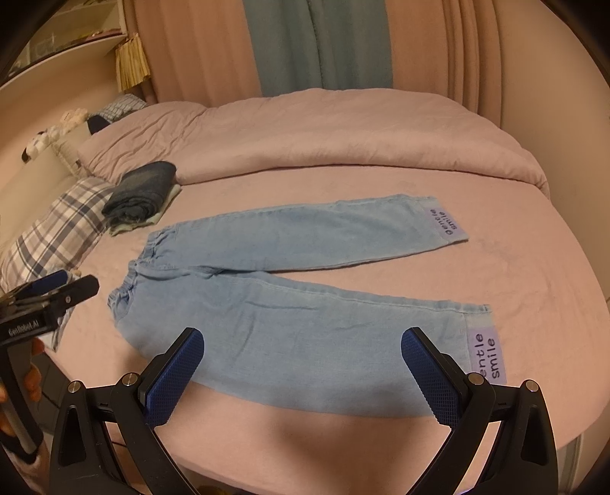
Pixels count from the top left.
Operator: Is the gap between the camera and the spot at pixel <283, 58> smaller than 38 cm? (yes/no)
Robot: no
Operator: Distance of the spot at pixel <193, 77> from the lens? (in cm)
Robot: Maybe 101.4 cm.
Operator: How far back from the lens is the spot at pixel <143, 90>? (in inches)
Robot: I'd estimate 40.8 in.
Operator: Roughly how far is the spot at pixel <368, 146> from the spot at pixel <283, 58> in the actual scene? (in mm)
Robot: Looks like 917 mm.
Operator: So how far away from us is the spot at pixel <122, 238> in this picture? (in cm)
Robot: Maybe 54.4 cm.
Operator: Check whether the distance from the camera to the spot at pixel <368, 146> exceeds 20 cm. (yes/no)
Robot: yes
